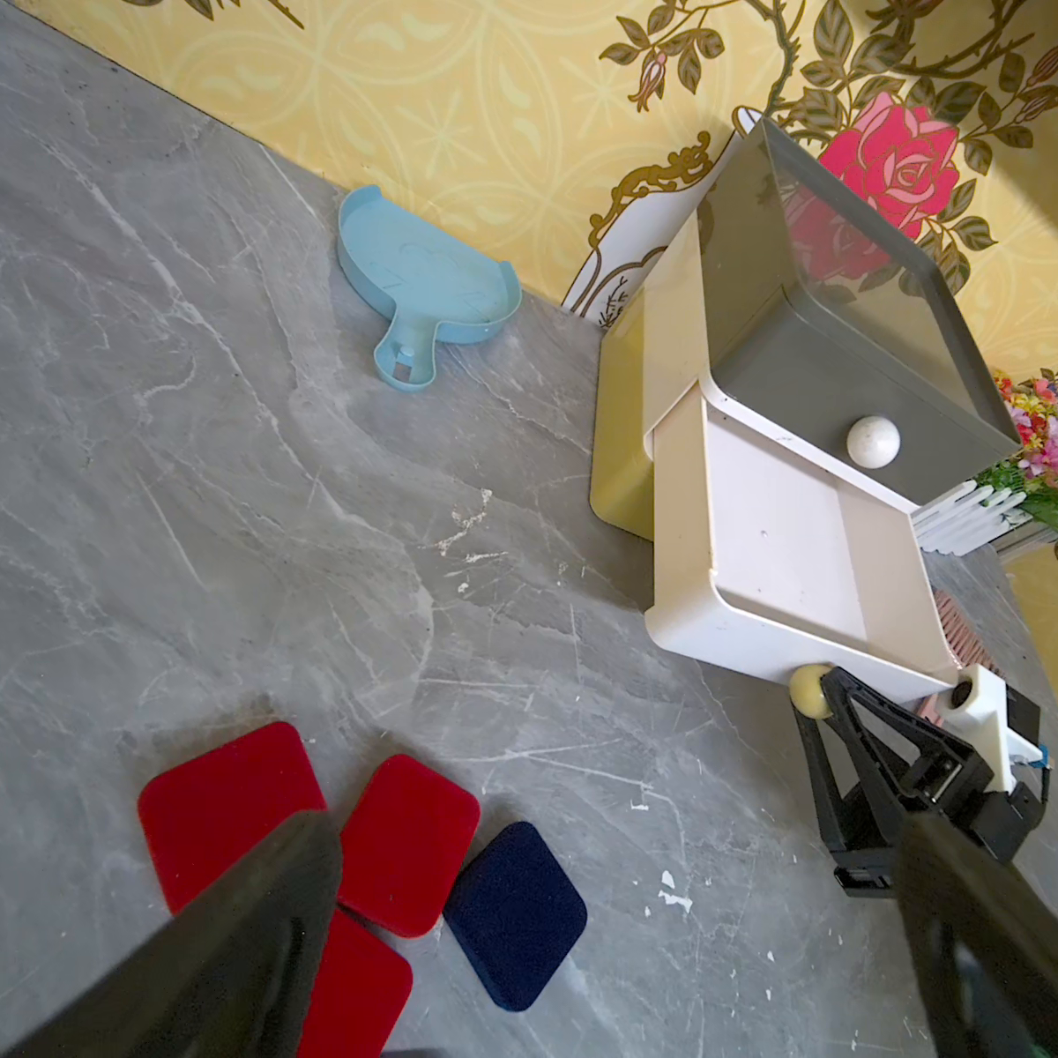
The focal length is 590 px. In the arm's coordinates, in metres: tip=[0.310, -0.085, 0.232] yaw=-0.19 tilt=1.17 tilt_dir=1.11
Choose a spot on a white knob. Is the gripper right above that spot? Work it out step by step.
White knob: pixel (874, 438)
Where the gripper would land: (335, 920)
Gap right in the image ≈ 0.211 m
Gap up in the image ≈ 0.217 m
Image right, in the arm's axes = (cos(yaw), sin(yaw)) = (cos(-0.19), sin(-0.19)) = (0.982, -0.189)
Image up, in the arm's axes = (-sin(yaw), cos(yaw)) = (0.189, 0.982)
Move = gap right · image right + gap up · image up = 0.211 · (0.982, -0.189) + 0.217 · (0.189, 0.982) = (0.248, 0.173) m
Goal = tip + move = (0.310, -0.085) + (0.248, 0.173) = (0.558, 0.088) m
Length of the move = √(0.248² + 0.173²) = 0.302 m
Lined up (within 0.02 m)? 0.302 ≥ 0.02, so no
